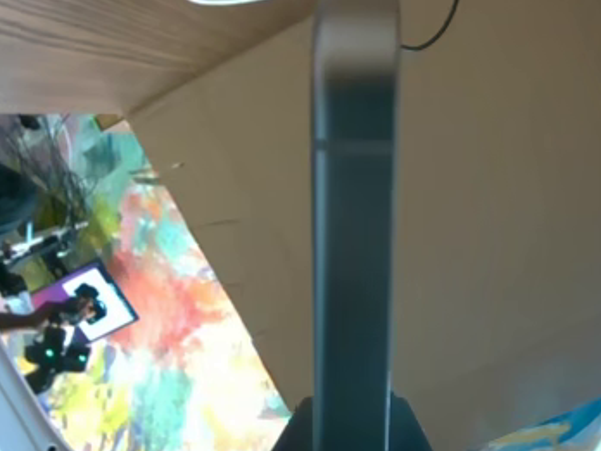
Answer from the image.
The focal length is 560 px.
What's the as-the-crow-flies distance from the phone @ (353, 173) to pixel (159, 360)?
A: 271 centimetres
B: 449 centimetres
=> A
Depth to the phone @ (353, 173), please. I need it in centimetres.
=> 6 centimetres
How much is the distance from pixel (218, 358) to pixel (206, 372)?
A: 5 centimetres
B: 9 centimetres
=> B
